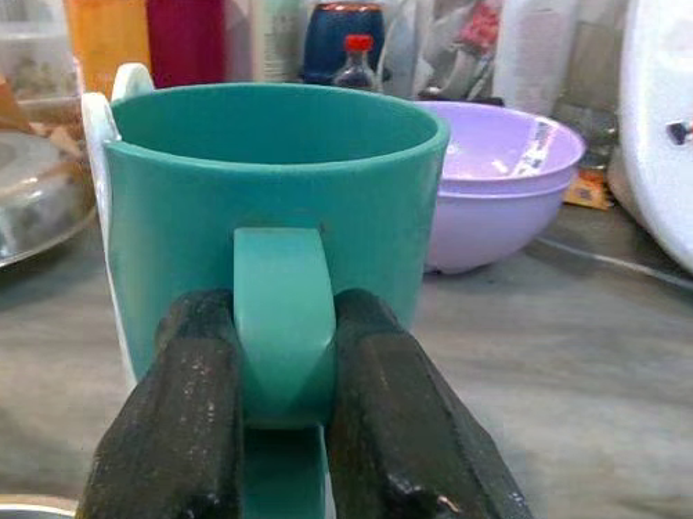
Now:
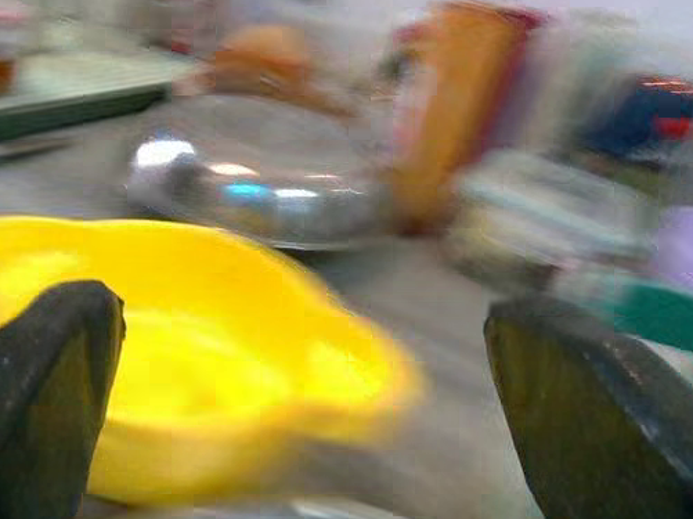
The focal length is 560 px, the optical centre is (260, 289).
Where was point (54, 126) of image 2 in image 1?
out of view
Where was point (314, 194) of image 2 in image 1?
out of view
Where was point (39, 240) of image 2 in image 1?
out of view
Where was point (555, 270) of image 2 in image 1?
hidden
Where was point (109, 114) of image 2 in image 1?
out of view
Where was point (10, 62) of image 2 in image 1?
out of view
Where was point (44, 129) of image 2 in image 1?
out of view
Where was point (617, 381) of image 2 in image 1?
on the gripper
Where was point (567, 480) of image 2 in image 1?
on the gripper
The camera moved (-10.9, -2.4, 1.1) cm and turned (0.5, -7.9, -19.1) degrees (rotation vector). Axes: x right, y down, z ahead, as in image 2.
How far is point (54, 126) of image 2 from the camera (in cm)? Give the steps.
Match in image 1: out of view, so can't triangulate
Depth ≈ 42.9 cm
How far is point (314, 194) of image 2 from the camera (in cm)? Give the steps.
Match in image 1: out of view, so can't triangulate
Depth ≈ 30.8 cm
